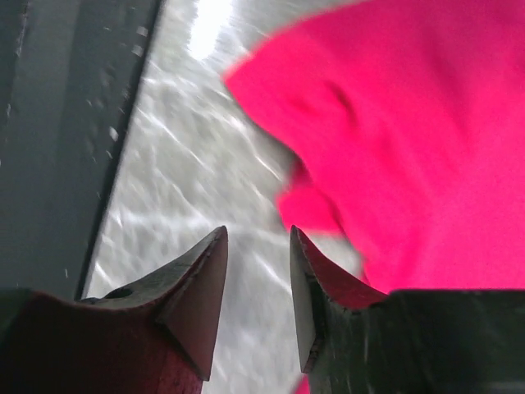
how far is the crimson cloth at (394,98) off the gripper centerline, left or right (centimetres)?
Looks like 8.2 cm to the right.

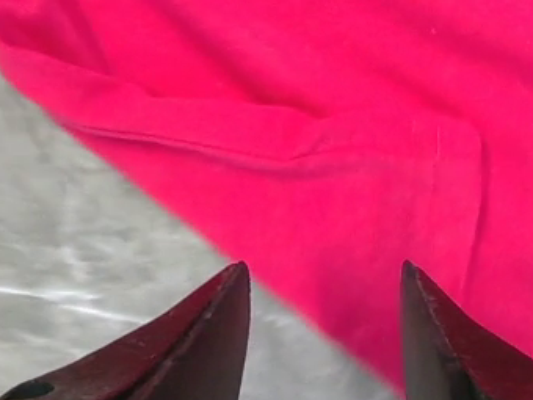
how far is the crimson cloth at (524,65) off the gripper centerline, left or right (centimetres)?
Looks like 5.9 cm to the right.

